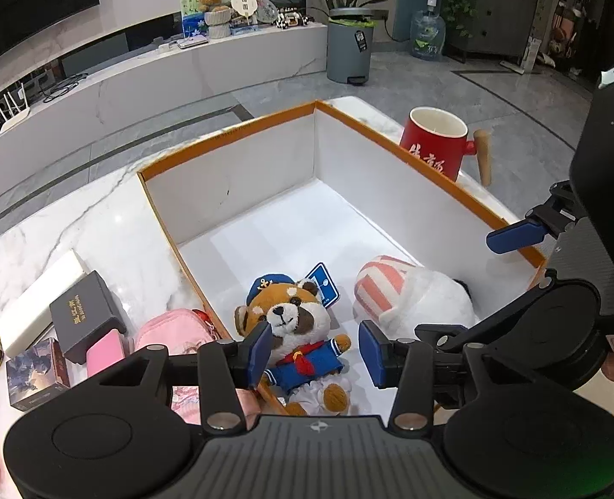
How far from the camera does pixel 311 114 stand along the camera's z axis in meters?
0.358

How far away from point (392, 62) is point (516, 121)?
97.6cm

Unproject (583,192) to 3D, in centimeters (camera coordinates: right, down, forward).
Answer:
(6.8, -1.4, 5.6)

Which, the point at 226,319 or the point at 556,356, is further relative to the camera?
the point at 226,319

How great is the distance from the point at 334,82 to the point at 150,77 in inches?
39.91

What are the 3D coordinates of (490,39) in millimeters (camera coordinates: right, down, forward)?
(1609, -1879, 2037)

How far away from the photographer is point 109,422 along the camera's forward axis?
0.169 feet

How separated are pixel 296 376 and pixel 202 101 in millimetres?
1672

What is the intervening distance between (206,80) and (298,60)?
551 mm

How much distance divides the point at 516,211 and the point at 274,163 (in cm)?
102.4

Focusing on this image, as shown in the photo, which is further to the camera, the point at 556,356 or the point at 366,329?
the point at 366,329

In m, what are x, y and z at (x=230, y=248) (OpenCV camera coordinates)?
(-0.087, -0.001, 0.359)

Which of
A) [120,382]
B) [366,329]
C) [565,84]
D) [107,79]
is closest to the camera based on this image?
[120,382]

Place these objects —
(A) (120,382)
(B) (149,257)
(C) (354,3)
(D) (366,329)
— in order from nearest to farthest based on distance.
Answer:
1. (A) (120,382)
2. (D) (366,329)
3. (B) (149,257)
4. (C) (354,3)

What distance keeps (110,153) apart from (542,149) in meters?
2.211

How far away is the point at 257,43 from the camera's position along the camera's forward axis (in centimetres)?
144.4

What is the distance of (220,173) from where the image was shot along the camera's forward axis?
331mm

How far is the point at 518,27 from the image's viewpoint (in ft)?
6.659

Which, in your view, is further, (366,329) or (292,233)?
(292,233)

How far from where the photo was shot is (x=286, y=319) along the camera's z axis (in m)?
0.234

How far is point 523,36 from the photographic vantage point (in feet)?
7.048

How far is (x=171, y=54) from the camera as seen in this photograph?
4.181 feet

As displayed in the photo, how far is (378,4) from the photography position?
1.796 metres
